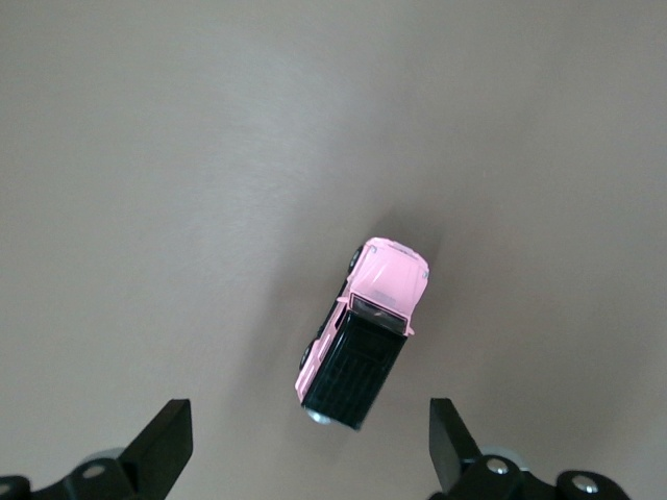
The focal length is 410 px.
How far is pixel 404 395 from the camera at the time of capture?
0.310m

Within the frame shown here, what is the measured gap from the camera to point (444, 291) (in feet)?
0.994

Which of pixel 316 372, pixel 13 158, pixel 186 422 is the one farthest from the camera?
pixel 13 158

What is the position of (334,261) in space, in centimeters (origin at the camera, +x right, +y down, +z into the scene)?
(-0.2, 0.5, 29.7)

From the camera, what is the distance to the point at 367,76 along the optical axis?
284 millimetres

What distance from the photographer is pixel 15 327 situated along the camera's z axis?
0.291 m

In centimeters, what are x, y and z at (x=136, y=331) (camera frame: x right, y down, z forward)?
(-14.8, 5.7, 29.5)

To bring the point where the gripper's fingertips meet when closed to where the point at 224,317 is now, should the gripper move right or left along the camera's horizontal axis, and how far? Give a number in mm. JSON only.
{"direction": "left", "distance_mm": 72}

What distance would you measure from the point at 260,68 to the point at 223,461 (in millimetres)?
293

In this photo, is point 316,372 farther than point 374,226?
No

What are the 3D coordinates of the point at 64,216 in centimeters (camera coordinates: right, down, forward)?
(-19.3, -2.7, 28.4)

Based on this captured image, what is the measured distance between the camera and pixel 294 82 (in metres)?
0.282

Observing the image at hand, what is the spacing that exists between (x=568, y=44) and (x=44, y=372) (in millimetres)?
450

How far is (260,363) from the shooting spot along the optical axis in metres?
0.302

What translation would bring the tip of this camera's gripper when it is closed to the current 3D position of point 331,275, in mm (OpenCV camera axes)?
(7, -47, 134)

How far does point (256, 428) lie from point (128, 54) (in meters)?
0.284

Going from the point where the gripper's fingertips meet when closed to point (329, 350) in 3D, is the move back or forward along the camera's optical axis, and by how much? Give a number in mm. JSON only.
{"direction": "forward", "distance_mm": 90}

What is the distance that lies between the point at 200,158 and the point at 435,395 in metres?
0.248

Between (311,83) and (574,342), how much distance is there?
0.278 m

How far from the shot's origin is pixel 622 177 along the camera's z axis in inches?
11.78

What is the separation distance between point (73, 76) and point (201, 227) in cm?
13.4

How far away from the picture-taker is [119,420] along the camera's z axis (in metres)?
0.301

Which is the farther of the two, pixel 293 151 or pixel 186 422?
pixel 293 151

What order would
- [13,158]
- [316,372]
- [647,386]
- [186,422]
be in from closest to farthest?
[186,422], [316,372], [13,158], [647,386]

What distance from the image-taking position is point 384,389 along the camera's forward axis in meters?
0.309

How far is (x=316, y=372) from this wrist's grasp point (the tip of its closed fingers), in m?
0.095

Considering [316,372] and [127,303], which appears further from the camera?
[127,303]
